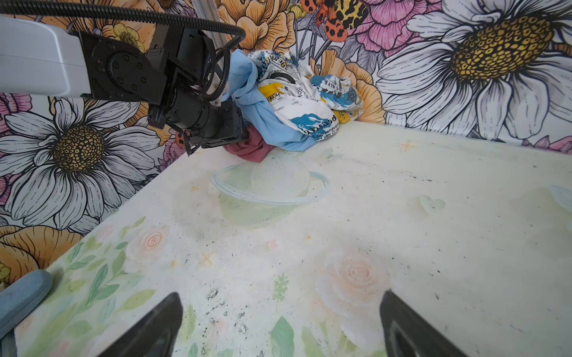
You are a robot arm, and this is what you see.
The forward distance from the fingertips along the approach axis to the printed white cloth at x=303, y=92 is 411 millimeters.
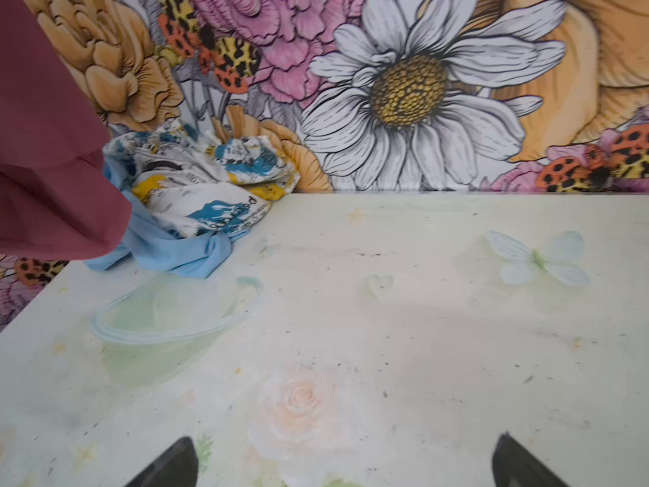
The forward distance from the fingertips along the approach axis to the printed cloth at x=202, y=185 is 394 millimeters.
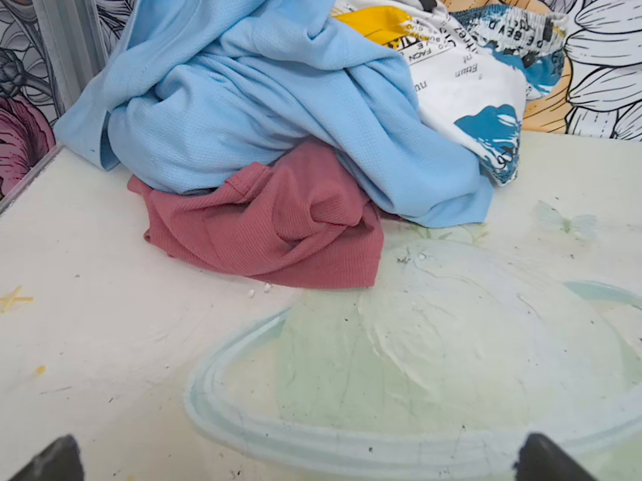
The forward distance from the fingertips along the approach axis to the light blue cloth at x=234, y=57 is 207 millimeters.
